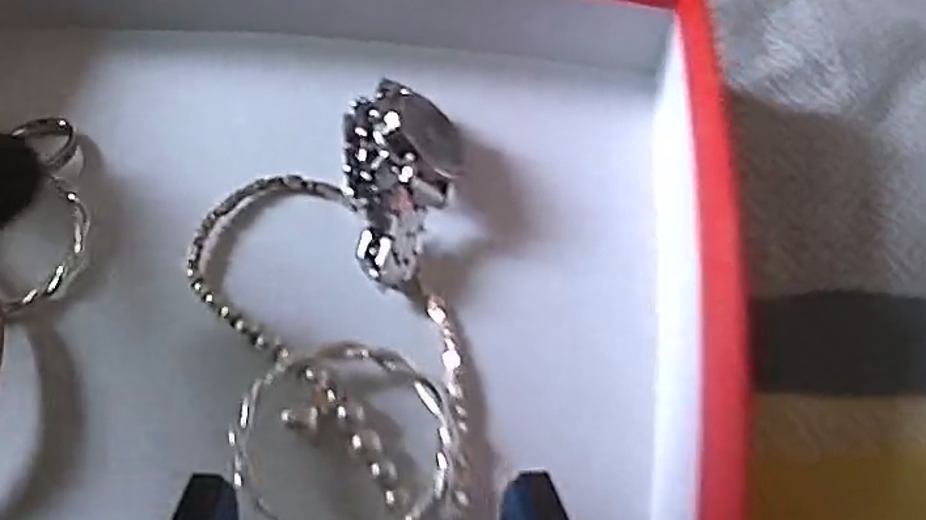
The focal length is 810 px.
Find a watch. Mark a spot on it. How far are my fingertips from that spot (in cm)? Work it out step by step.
Where the fingertips would meet: at (375, 505), depth ~ 12.9 cm
Watch: at (400, 163), depth ~ 16.6 cm
Forward = object depth - fingertip depth = 16.6 - 12.9 = 3.7 cm
Right of the fingertips ~ 0.5 cm
Down from the fingertips ~ -6.1 cm
Straight-line distance = sqrt(forward**2 + right**2 + down**2) = sqrt(3.7**2 + 0.5**2 + (-6.1)**2) = 7.2 cm
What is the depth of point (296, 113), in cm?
18.7
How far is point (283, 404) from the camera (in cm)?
15.0
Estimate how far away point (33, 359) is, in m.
0.158
